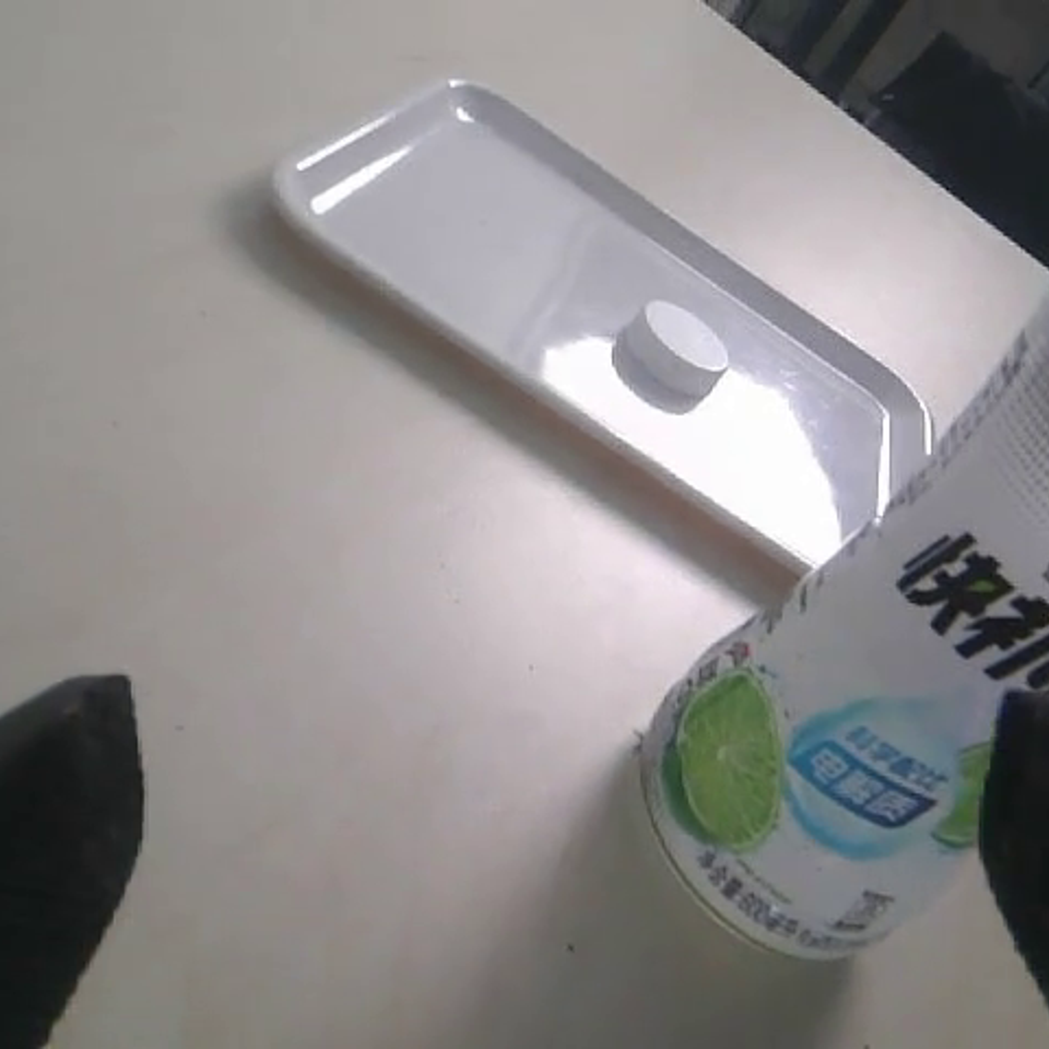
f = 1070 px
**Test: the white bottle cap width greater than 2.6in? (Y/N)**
N

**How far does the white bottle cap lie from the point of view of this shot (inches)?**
15in

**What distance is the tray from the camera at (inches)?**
16in

